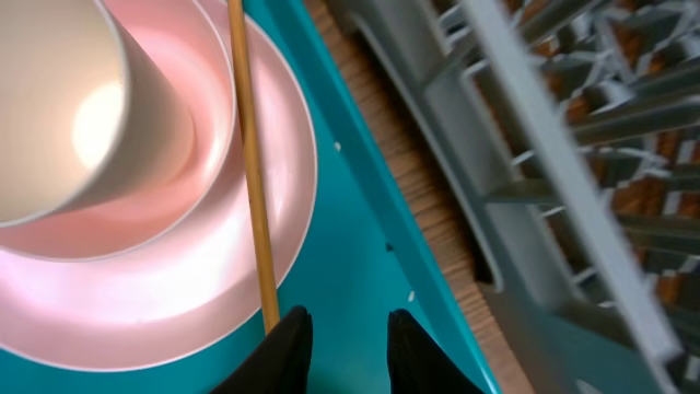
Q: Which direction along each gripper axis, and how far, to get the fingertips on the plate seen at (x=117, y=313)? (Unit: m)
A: Left: 0.117 m; down: 0.059 m; forward: 0.063 m.
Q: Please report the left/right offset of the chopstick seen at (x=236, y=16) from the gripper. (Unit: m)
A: Left: 0.053 m.
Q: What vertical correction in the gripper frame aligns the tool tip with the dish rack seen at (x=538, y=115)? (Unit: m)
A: Up: 0.050 m.
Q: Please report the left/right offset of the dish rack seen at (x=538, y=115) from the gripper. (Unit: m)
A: Right: 0.053 m.
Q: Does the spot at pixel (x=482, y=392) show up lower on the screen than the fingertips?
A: Yes.
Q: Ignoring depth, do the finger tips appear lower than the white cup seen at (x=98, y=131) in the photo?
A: Yes.
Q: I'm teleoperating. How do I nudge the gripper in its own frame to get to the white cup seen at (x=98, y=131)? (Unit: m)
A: Left: 0.122 m; up: 0.026 m; forward: 0.097 m.
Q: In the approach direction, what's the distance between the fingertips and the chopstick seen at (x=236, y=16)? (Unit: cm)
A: 11.6 cm.
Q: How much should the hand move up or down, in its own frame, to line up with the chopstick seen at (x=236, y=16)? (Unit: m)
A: Up: 0.075 m.
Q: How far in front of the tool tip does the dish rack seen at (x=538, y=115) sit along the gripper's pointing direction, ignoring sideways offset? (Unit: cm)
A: 2.7 cm.
